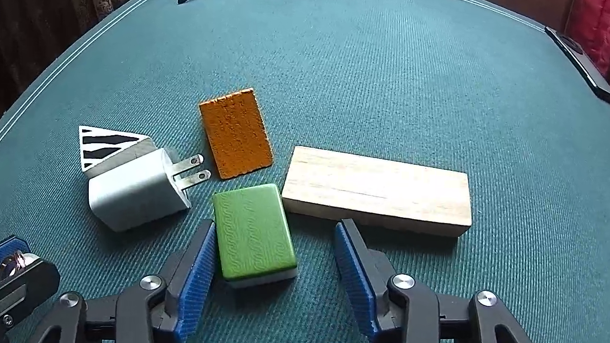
<question>I need the width of the orange block.</question>
<answer>0.030 m</answer>
<question>What size is the orange block along its longest edge?</question>
<answer>0.042 m</answer>
<question>What's nearer the camera in this picture, the white charger or the orange block?</question>
<answer>the white charger</answer>
